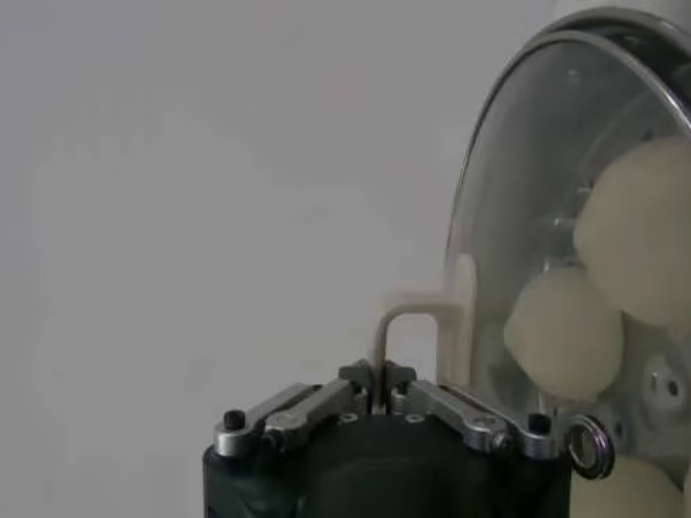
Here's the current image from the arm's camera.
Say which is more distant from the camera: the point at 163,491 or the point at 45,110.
the point at 163,491
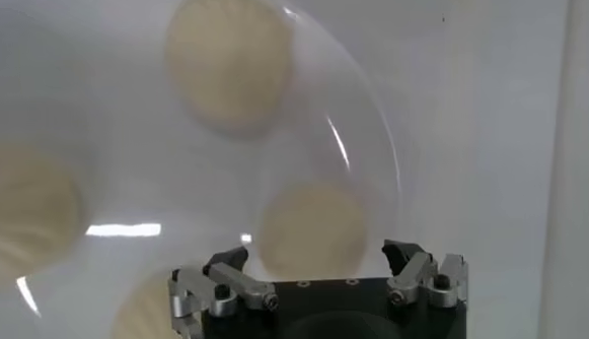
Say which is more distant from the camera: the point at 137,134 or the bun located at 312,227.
the bun located at 312,227
